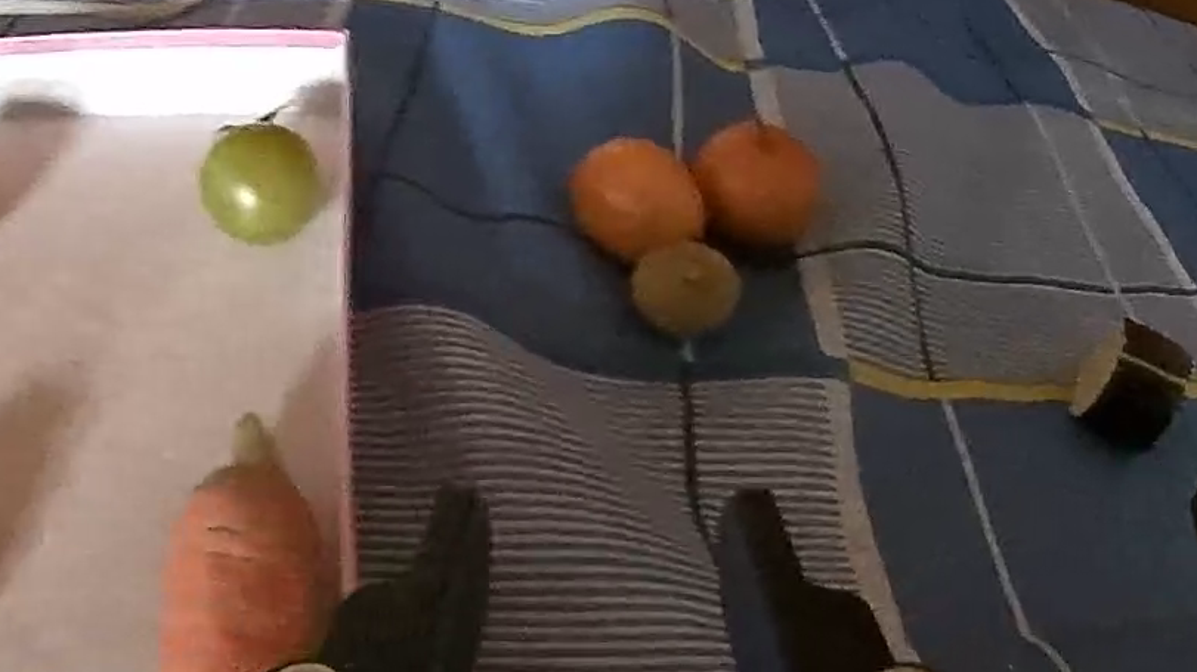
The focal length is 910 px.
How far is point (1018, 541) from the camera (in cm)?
21.4
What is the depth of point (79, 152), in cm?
25.1
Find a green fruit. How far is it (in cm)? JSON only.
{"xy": [257, 180], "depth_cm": 22.2}
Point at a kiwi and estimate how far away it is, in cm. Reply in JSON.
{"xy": [686, 284], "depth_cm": 23.7}
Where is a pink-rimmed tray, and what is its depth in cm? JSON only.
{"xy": [90, 330], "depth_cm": 20.7}
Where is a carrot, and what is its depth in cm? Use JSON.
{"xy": [240, 591], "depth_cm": 14.4}
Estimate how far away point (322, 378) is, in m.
0.211
